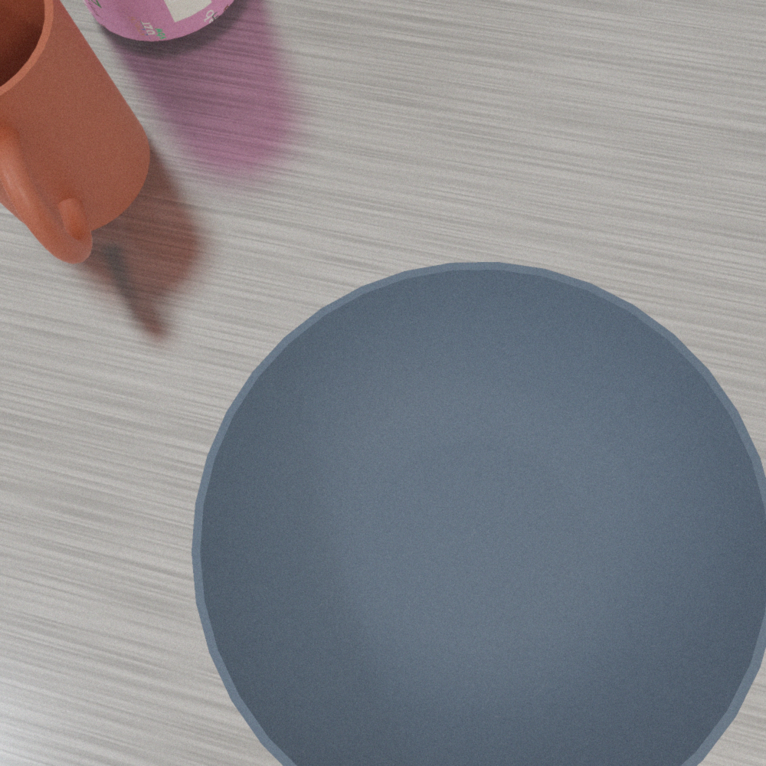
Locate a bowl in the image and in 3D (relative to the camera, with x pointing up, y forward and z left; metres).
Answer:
(482,532), at (-0.057, 0.338, -0.038)

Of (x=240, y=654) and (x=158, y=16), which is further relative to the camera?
(x=158, y=16)

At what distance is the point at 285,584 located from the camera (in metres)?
0.326

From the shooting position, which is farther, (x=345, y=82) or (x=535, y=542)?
(x=345, y=82)

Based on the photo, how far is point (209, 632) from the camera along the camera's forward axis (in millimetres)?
294

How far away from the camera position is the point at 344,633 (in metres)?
0.328

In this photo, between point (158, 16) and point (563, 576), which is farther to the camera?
point (158, 16)

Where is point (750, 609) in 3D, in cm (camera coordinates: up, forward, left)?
(-7.3, 28.6, -11.8)

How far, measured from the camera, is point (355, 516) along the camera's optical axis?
343mm

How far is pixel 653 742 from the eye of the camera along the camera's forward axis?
11.22 inches

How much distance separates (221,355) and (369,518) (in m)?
0.093

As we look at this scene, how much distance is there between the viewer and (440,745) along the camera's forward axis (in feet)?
1.005

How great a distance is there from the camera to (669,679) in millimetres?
298

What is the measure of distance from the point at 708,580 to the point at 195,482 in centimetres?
19.6

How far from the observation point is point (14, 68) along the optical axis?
14.97 inches

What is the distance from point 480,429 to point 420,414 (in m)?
0.024

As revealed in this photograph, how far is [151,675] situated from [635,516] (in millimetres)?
192

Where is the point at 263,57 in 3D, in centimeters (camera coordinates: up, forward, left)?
(15.0, 40.8, 5.5)
